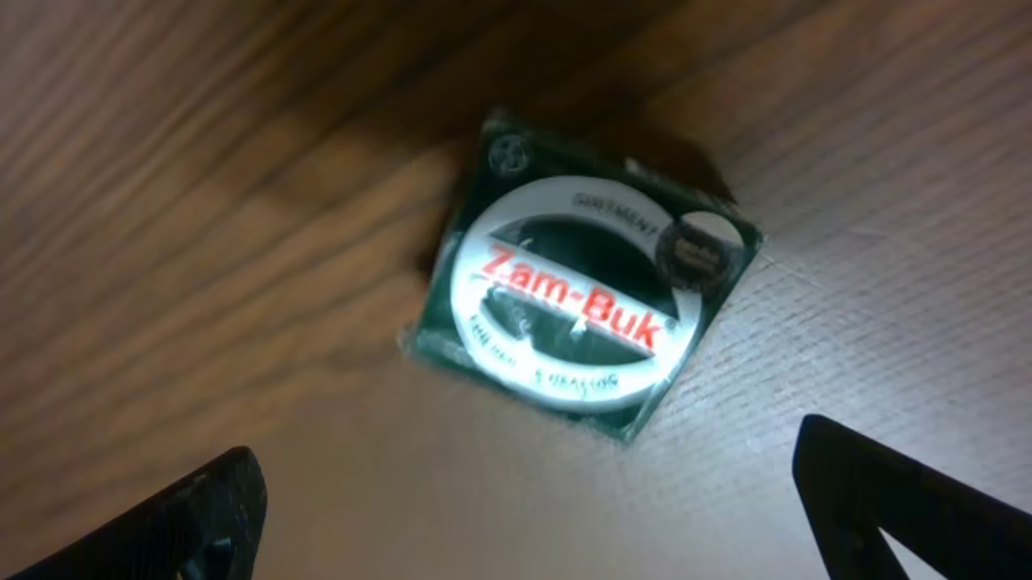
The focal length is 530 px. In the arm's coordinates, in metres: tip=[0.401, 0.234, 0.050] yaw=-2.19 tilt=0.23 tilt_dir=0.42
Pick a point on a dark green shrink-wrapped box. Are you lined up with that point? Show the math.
Dark green shrink-wrapped box: pixel (597, 255)
Going straight down, the gripper lands at: (538, 394)
Offset right in the picture ≈ 0.012 m
Offset up in the picture ≈ 0.035 m
Picture right, in the arm's axes = (cos(yaw), sin(yaw)) = (cos(-2.19), sin(-2.19)) = (-0.580, -0.814)
Picture up, in the arm's axes = (-sin(yaw), cos(yaw)) = (0.814, -0.580)
Move = offset right × picture right + offset up × picture up = 0.012 × (-0.580, -0.814) + 0.035 × (0.814, -0.580) = (0.022, -0.030) m
Goal = tip + move = (0.401, 0.234) + (0.022, -0.030) = (0.423, 0.204) m
Length of the move = √(0.022² + (-0.030)²) = 0.037 m
Lined up (within 0.02 m)? 0.037 ≥ 0.02, so no
